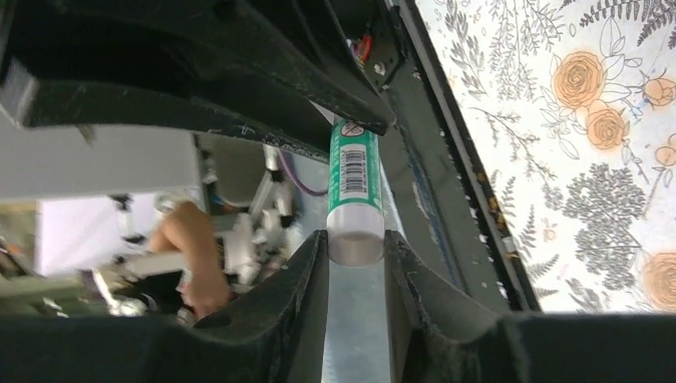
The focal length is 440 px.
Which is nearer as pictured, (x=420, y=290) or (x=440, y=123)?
(x=420, y=290)

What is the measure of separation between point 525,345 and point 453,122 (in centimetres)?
41.0

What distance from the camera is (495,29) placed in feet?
1.186

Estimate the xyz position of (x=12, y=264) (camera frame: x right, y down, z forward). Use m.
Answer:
(-3.130, 0.700, 4.302)

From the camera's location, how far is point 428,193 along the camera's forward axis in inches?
18.39

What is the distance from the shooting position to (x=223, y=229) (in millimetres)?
1166

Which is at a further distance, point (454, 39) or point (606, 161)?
point (454, 39)

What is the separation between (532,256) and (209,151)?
7.771ft

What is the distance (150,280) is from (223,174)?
77.1cm

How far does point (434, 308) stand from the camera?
3.13 inches

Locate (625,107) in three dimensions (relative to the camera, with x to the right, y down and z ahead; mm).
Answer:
(185, -54, 268)

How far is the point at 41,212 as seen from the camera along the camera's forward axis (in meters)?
3.073

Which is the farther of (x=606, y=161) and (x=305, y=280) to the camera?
(x=606, y=161)

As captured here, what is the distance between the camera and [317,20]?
172mm

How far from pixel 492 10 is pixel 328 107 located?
0.274 m

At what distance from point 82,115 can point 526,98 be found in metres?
0.310

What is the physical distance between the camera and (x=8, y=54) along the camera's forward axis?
0.115m

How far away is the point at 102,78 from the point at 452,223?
1.188ft

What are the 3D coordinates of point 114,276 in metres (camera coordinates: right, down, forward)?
(-0.490, 0.186, 0.976)

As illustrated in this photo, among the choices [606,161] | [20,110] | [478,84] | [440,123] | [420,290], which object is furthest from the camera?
[440,123]

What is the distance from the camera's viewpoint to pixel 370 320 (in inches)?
24.08

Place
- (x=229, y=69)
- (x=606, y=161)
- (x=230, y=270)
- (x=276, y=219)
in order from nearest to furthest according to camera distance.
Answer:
(x=229, y=69) < (x=606, y=161) < (x=276, y=219) < (x=230, y=270)

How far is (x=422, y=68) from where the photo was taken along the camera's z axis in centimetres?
45.8
